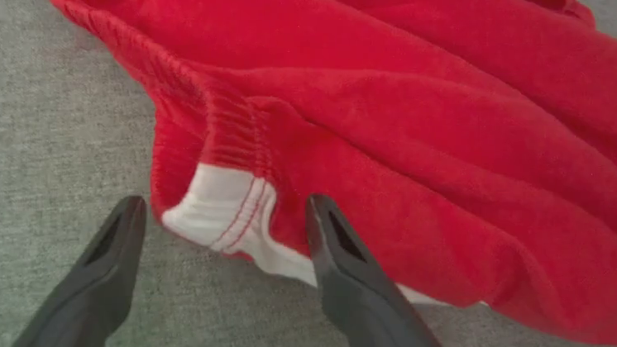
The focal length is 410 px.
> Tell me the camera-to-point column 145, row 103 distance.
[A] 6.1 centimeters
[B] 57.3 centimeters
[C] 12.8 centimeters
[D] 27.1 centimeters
C
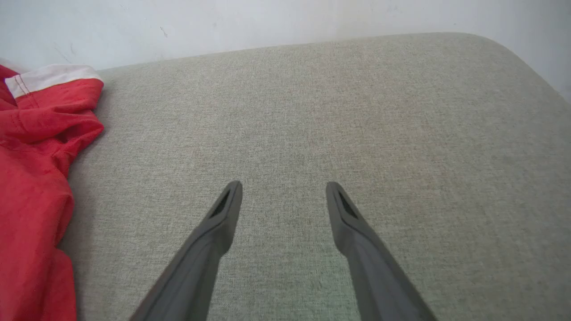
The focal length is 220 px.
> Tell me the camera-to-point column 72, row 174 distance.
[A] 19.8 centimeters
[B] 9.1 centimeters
A
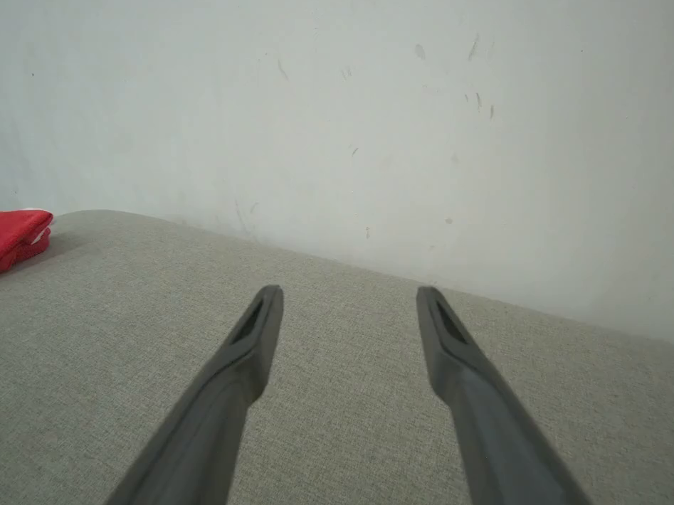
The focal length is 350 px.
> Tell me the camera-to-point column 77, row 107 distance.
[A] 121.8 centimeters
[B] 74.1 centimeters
B
